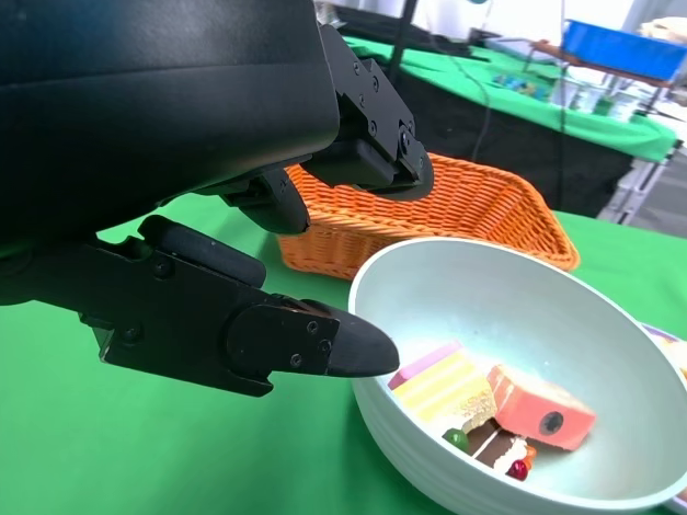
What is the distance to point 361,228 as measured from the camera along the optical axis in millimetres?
340

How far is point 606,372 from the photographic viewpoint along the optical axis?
11.11 inches

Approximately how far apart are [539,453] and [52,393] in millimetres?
306

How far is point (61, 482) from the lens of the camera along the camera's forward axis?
22.6 centimetres

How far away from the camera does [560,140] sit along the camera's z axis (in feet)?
3.13

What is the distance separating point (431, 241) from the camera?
0.31 meters

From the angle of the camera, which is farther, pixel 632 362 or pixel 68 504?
pixel 632 362

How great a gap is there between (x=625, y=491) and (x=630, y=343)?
9.6cm

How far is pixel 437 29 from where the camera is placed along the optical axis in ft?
5.72

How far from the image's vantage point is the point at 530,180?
1.01 metres

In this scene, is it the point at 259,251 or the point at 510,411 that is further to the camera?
the point at 259,251

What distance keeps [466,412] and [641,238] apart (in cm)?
55.7

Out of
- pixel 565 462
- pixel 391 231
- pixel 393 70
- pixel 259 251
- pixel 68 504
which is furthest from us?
pixel 393 70

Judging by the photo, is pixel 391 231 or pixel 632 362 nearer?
pixel 632 362

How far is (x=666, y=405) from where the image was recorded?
0.779 ft

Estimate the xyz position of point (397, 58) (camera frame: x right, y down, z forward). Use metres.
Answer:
(0.109, -0.406, 0.873)

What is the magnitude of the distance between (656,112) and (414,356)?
3.499 ft

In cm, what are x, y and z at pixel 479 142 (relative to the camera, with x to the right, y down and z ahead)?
(30.6, -25.8, 96.2)

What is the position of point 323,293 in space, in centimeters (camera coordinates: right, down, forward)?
(-1.8, 3.3, 39.4)

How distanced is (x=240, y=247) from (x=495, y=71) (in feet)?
2.83

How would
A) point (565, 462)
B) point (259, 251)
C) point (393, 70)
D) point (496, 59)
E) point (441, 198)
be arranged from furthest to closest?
1. point (496, 59)
2. point (393, 70)
3. point (441, 198)
4. point (259, 251)
5. point (565, 462)

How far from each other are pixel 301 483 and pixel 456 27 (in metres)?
1.90

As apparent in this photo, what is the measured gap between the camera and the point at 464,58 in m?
1.05
